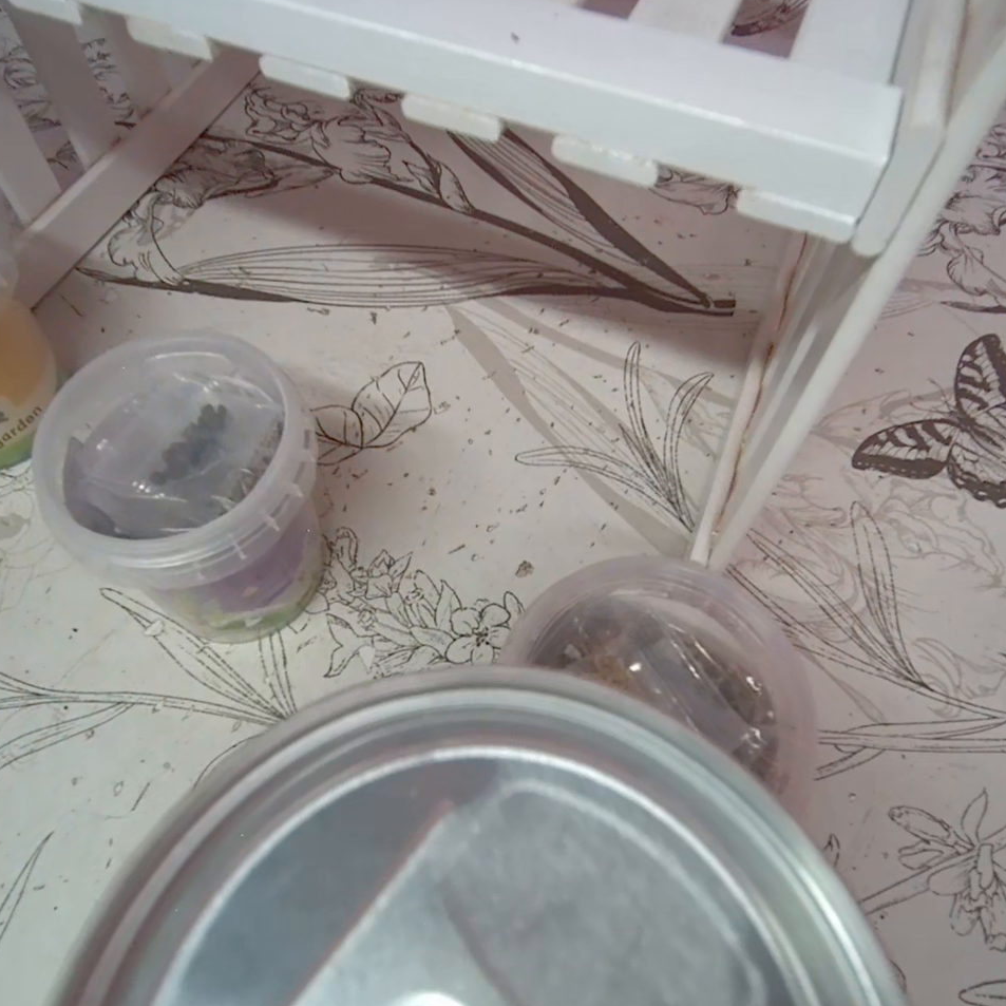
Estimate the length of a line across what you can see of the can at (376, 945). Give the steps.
Physical span ≈ 7.0 cm
Opposite edges: (82, 945), (877, 945)
Apparent span = 877 - 82 = 795 px
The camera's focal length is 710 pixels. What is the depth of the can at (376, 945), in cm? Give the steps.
Depth = focal length * physical span / apparent span = 710 * 7.0 / 795 = 6.3 cm
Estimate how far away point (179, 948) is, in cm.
6.4
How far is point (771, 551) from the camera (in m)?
0.242
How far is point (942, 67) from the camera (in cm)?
11.7
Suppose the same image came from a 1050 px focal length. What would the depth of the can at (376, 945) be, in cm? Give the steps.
Depth = focal length * physical span / apparent span = 1050 * 7.0 / 795 = 9.2 cm
